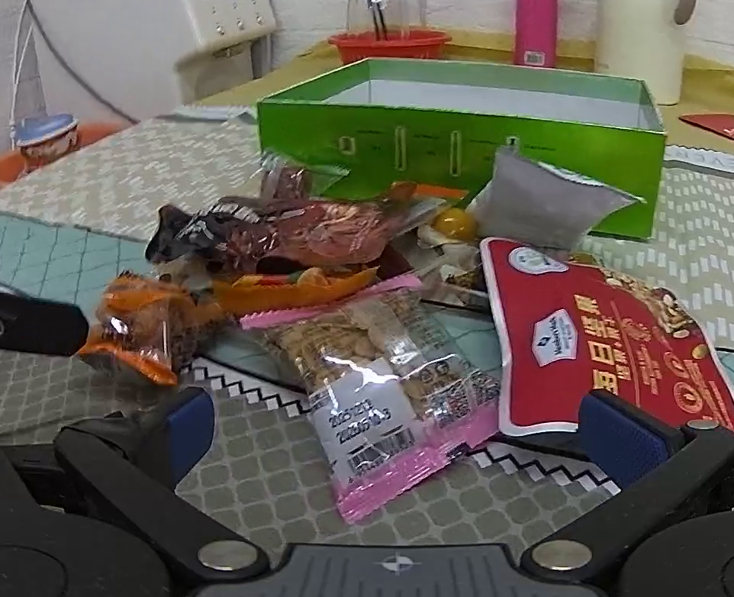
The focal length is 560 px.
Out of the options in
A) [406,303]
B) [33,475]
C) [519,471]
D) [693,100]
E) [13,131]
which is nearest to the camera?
[33,475]

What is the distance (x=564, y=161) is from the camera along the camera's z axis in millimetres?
325

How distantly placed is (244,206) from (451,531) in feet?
0.728

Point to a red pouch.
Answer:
(607,358)

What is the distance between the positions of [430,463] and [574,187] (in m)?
0.159

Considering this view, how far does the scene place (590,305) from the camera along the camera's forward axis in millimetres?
228

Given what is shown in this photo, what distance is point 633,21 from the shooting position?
0.638m

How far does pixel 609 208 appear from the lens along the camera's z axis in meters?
0.277

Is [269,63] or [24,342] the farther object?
[269,63]

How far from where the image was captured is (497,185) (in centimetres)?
28.8

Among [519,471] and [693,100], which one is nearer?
[519,471]

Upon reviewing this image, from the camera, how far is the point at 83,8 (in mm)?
838

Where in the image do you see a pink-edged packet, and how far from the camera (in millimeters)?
(390, 388), 197 millimeters

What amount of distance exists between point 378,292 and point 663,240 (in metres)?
0.214

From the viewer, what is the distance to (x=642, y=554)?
54mm

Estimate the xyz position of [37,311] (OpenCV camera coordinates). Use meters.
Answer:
(-0.106, 0.006, 0.161)

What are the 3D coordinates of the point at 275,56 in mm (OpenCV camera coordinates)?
(-181, -459, 1014)

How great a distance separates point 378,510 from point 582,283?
0.136m

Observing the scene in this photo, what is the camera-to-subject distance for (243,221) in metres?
0.305
